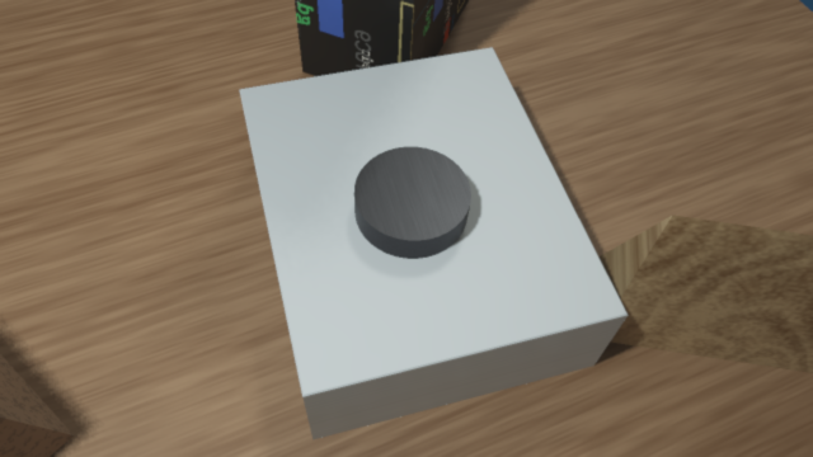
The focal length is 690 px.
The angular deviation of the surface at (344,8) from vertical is 0°.
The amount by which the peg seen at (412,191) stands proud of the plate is 0.012 meters.
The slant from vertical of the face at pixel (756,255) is 0°.
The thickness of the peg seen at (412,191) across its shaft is 0.042 meters.
